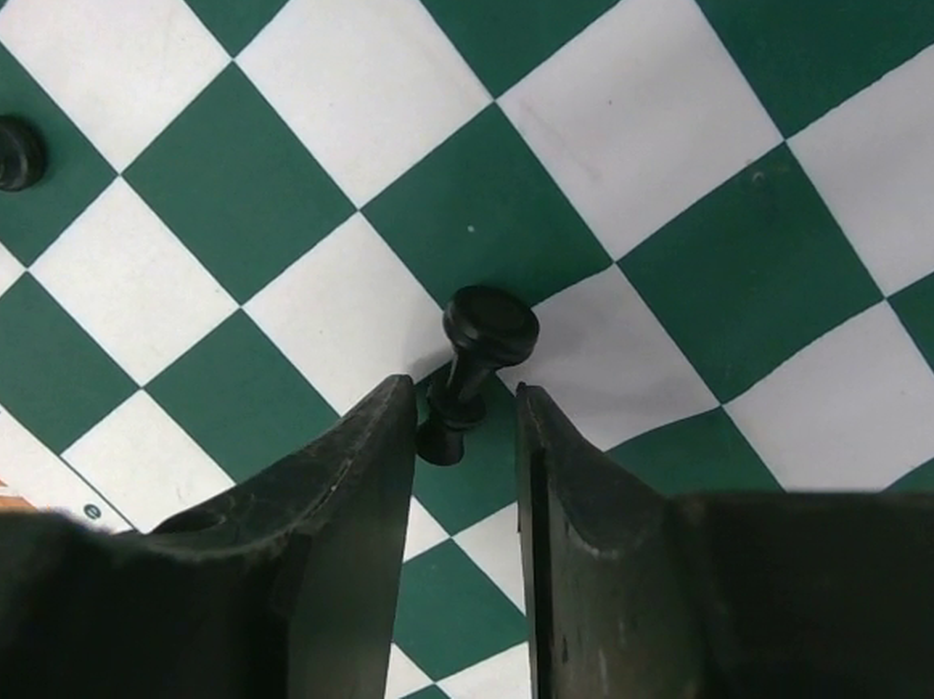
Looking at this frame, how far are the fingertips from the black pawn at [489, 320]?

~2.2 centimetres

